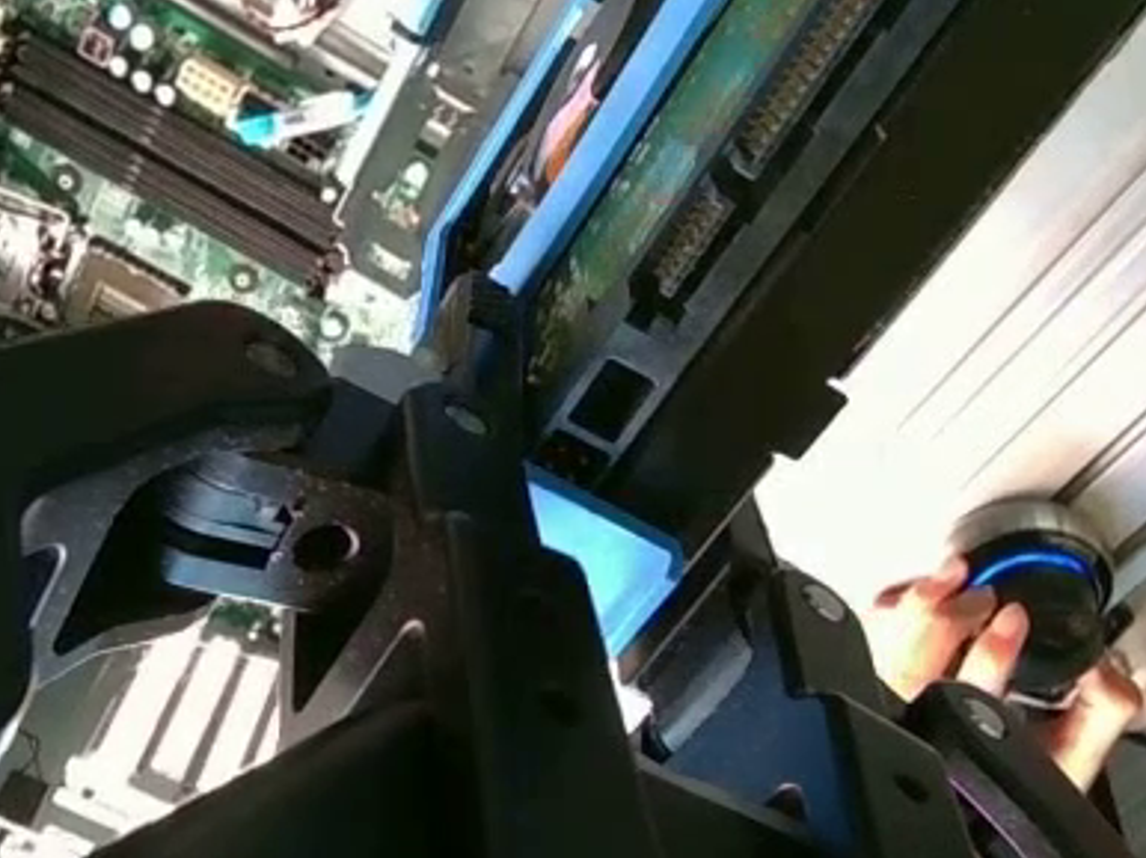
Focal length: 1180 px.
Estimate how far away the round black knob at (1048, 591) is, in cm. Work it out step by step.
Physical size ~ 7.5 cm
Opposite edges: (1010, 499), (1083, 675)
Apparent size = sqrt((1083 - 1010)**2 + (675 - 499)**2) = 191 px
Depth = focal length * physical size / apparent size = 1180 * 7.5 / 191 = 46.3 cm
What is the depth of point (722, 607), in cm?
13.3
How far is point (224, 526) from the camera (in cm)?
10.9
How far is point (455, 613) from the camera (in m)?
0.088
